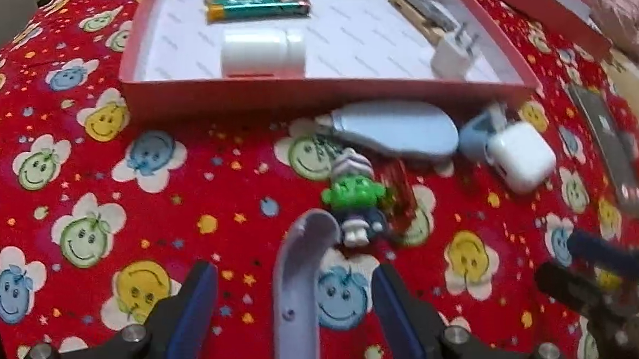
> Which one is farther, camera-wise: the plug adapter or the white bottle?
The plug adapter
